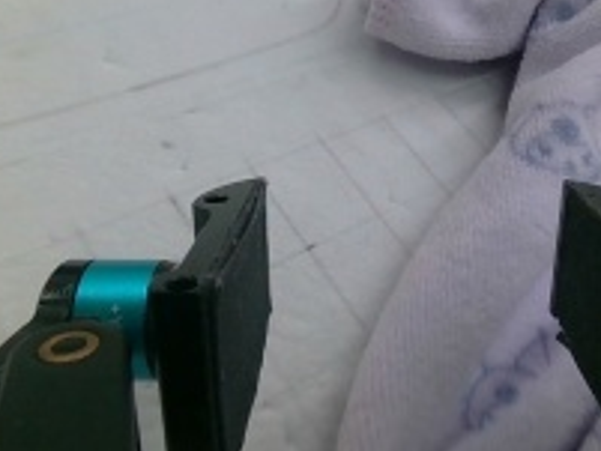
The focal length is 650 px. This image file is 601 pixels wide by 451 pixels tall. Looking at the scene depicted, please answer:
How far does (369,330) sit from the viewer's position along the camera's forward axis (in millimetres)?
125

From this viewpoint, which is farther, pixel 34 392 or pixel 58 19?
pixel 58 19

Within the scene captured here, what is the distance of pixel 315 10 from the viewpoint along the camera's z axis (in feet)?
0.609

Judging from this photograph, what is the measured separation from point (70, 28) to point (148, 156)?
4.5 centimetres

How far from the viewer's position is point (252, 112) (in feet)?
0.520

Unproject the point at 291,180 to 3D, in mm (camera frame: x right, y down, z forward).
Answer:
(-2, -10, 149)

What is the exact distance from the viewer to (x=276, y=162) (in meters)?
0.151

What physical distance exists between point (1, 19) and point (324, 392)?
11.9 cm

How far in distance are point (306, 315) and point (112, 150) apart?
0.056 meters

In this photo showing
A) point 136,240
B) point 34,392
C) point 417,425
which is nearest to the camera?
point 34,392

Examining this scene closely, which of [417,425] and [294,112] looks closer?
[417,425]

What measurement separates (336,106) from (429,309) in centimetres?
7.1

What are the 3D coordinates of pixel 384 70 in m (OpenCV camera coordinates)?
(0.023, -0.043, 0.177)

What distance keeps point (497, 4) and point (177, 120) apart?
3.69 inches

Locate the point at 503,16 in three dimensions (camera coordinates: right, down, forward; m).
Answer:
(0.057, -0.058, 0.175)

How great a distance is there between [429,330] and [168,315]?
0.051 metres

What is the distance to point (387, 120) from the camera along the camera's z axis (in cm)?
16.5

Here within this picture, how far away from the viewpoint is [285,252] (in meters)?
0.138

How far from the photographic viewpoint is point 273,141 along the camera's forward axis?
15.4 centimetres

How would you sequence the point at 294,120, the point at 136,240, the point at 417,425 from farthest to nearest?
1. the point at 294,120
2. the point at 136,240
3. the point at 417,425

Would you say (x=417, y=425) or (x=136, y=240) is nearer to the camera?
(x=417, y=425)

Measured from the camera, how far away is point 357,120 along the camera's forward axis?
163mm

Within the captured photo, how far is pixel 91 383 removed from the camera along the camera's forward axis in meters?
0.064
